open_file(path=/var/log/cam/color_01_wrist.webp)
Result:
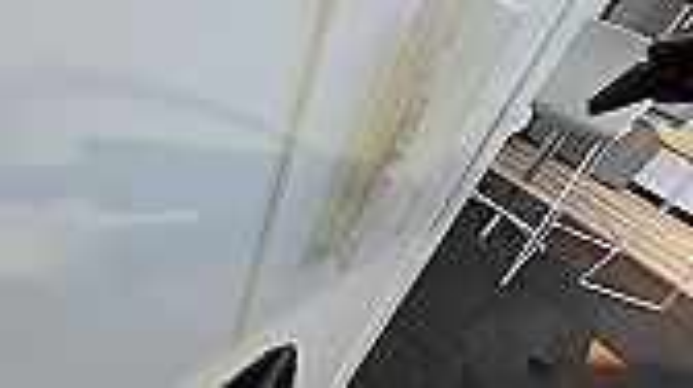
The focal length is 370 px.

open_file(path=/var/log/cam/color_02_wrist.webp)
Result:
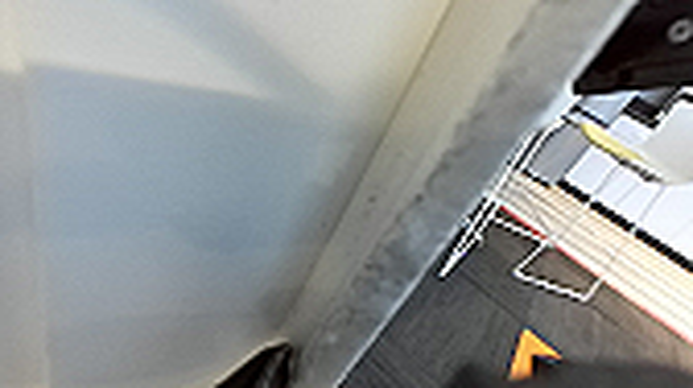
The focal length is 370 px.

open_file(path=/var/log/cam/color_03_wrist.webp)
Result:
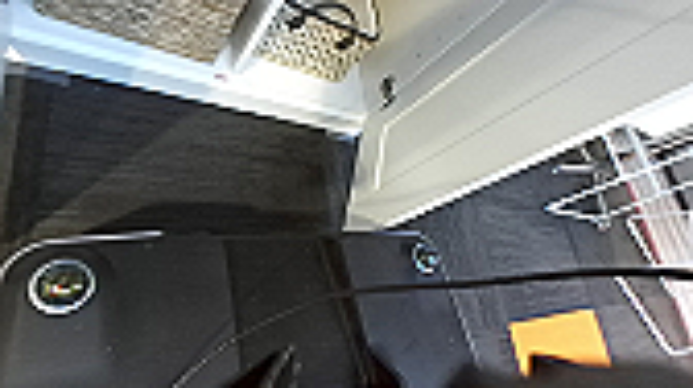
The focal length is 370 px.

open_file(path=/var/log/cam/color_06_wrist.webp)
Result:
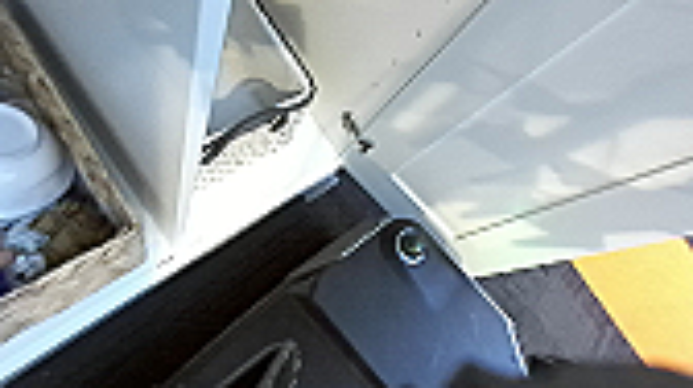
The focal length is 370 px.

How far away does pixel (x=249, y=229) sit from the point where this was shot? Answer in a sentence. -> The distance from the camera to pixel (x=249, y=229) is 0.80 m.
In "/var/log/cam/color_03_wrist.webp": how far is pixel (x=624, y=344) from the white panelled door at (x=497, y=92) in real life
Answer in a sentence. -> The distance separating the white panelled door at (x=497, y=92) and pixel (x=624, y=344) is roughly 1.50 m.
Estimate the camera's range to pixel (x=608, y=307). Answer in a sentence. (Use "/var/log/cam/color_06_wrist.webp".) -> The distance from the camera to pixel (x=608, y=307) is 1.19 m.
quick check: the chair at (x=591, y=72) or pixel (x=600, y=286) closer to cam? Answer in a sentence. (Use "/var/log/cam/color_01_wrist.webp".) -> Between the chair at (x=591, y=72) and pixel (x=600, y=286), the one more in the foreground is the chair at (x=591, y=72).
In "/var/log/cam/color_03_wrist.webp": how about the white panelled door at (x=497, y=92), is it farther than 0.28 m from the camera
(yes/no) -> yes
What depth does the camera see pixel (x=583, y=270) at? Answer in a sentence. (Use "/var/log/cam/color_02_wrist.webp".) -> From where the picture was taken, pixel (x=583, y=270) is about 2.25 m away.
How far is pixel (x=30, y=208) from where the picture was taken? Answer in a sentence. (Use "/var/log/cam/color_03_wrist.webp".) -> As far as I can tell, pixel (x=30, y=208) is 0.61 m from the camera.
